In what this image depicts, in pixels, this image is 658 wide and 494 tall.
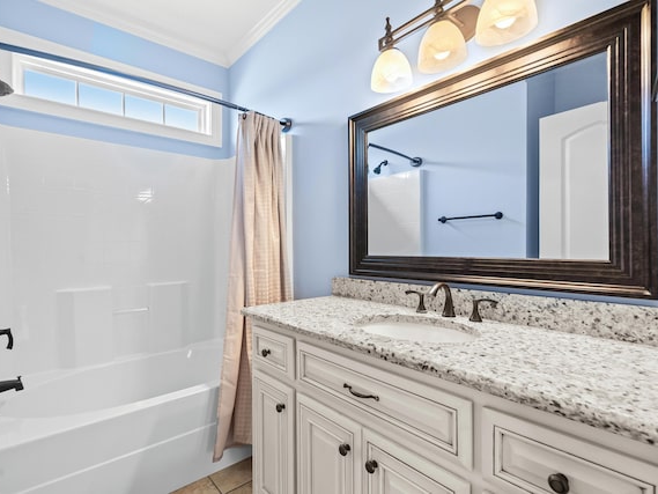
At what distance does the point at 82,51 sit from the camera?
2.17 metres

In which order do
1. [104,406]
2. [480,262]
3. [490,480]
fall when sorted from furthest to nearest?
[104,406]
[480,262]
[490,480]

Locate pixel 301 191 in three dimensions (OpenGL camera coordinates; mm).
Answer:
(-175, 342, -2057)

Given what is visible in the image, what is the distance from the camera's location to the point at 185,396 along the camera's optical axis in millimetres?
1670

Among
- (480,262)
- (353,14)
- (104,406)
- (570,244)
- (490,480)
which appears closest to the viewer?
(490,480)

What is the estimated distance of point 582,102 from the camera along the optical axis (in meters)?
1.04

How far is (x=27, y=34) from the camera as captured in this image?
1.99m

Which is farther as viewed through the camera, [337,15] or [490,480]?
[337,15]

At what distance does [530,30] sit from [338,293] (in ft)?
4.25

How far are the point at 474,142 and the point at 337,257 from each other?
2.84 ft

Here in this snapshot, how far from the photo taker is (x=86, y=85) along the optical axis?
2262 millimetres

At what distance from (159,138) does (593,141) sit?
263cm

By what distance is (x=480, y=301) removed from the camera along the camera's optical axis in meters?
1.16

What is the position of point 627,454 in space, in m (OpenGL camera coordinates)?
(0.47, -0.32, -0.54)

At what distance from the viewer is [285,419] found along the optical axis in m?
1.22

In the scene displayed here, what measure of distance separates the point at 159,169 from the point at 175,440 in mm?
1760

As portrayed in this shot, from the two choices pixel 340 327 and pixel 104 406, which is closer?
pixel 340 327

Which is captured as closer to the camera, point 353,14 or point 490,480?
point 490,480

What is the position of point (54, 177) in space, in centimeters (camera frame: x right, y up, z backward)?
(-169, 43, -198)

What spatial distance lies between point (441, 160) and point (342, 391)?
3.22 feet

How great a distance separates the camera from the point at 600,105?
996 mm

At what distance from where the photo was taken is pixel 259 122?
1.94 metres

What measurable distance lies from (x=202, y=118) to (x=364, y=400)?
2.69 metres
